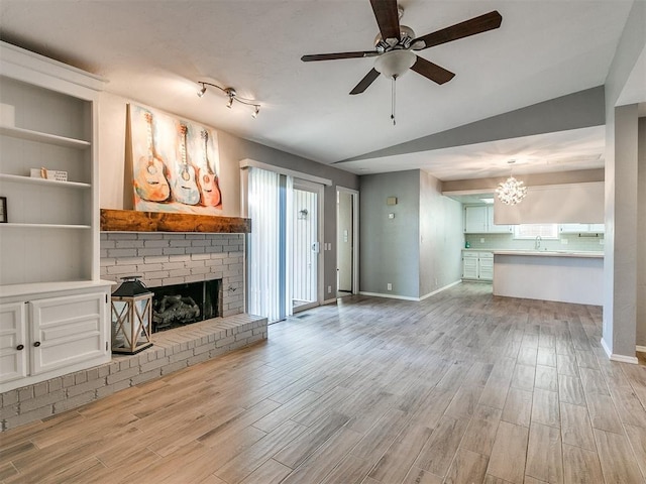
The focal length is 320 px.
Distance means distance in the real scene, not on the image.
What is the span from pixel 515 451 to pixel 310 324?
10.2 ft

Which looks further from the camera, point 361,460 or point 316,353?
point 316,353

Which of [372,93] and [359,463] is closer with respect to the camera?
[359,463]

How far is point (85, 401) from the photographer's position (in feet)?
8.14

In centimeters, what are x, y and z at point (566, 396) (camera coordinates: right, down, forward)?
(196, 125, 260)

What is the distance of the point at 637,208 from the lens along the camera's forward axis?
139 inches

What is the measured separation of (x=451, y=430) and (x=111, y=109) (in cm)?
395

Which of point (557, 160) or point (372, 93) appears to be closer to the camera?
point (372, 93)

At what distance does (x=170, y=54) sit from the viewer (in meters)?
2.62

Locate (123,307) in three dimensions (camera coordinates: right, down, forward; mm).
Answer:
(-1796, 587, 2908)

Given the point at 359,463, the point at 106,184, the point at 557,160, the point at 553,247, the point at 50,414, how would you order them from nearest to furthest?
the point at 359,463
the point at 50,414
the point at 106,184
the point at 557,160
the point at 553,247

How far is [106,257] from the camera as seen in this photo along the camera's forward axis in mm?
3061

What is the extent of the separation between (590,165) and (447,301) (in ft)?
11.9

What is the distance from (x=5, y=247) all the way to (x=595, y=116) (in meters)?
6.02

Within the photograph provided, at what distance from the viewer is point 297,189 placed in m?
5.47

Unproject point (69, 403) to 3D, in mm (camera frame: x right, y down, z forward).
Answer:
(-1888, 1205, 2400)

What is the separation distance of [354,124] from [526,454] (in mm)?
3826

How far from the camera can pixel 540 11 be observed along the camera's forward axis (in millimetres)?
2520

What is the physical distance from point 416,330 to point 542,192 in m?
4.50

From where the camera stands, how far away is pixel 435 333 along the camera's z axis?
4.29 meters

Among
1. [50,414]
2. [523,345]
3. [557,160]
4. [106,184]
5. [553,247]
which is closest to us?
[50,414]

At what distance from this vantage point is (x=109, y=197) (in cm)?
310

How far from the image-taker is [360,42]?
2686 millimetres
